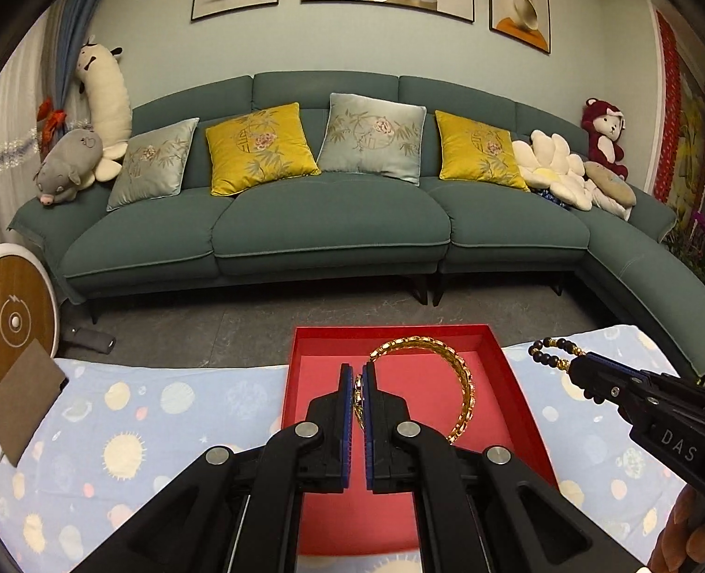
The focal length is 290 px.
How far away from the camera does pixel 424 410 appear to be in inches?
11.39

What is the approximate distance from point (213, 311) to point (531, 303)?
1316 mm

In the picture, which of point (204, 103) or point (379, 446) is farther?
point (204, 103)

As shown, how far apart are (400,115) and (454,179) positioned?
351 millimetres

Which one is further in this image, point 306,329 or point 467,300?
point 467,300

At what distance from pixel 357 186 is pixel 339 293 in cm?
41.1

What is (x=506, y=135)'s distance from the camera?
3.771 feet

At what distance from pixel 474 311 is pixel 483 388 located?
2.596 feet

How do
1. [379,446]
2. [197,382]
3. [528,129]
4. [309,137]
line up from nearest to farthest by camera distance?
[379,446], [197,382], [309,137], [528,129]

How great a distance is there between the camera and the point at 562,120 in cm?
125.3

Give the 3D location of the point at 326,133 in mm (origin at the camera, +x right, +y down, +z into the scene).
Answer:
(-116, -655, 1107)

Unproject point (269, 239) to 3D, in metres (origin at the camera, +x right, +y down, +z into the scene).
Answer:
(-0.226, -0.130, 0.761)

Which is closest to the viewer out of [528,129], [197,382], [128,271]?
[197,382]

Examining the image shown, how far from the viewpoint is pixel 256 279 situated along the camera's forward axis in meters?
0.847

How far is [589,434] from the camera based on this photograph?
23.2 cm

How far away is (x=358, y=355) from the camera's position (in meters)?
0.350

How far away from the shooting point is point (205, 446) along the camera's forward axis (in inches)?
9.43

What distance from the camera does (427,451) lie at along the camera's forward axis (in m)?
0.066

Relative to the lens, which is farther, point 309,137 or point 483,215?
point 309,137

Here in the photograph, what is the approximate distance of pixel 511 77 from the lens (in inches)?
46.56

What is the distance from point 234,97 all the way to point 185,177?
459 millimetres

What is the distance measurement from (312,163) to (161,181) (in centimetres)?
62.6

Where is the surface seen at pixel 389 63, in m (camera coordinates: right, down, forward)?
(0.176, -1.149, 1.147)
